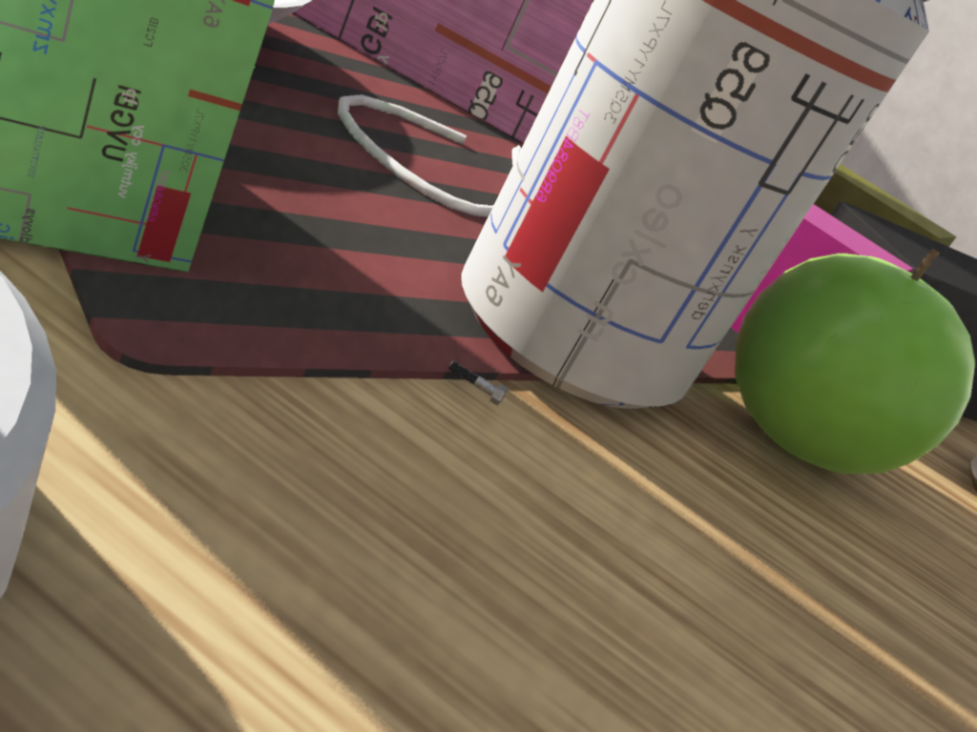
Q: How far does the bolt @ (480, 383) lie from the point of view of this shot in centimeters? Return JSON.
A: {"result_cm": 24.4}
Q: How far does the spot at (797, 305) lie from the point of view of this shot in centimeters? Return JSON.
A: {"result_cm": 27.9}
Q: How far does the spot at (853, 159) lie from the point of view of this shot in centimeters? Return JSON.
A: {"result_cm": 332.0}
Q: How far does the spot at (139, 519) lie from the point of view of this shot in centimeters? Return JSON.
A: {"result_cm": 16.5}
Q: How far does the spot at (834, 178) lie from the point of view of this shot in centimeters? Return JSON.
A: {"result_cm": 46.1}
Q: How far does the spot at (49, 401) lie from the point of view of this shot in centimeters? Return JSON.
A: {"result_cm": 13.2}
